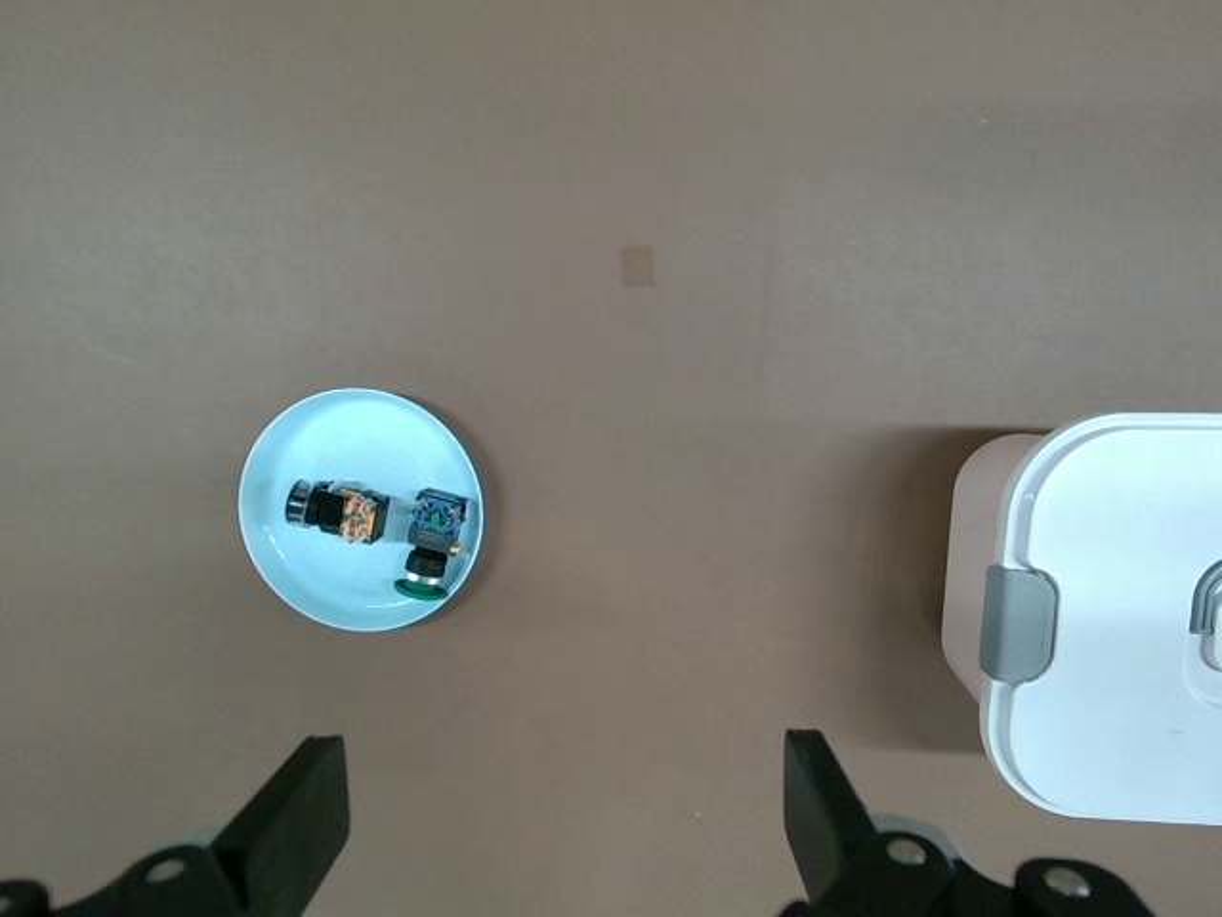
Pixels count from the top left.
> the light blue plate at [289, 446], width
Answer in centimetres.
The light blue plate at [289, 446] has a width of 18.7 cm.
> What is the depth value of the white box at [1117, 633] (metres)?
From where the picture was taken, the white box at [1117, 633] is about 0.414 m away.
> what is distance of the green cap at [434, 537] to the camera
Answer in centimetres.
Along the camera's viewing axis, the green cap at [434, 537] is 54.0 cm out.
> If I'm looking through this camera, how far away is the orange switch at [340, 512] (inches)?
The camera is separated from the orange switch at [340, 512] by 21.2 in.
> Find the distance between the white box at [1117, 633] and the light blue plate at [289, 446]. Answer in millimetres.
The actual distance between the white box at [1117, 633] and the light blue plate at [289, 446] is close to 565 mm.
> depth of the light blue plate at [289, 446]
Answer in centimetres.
From the lens, the light blue plate at [289, 446] is about 56.4 cm away.
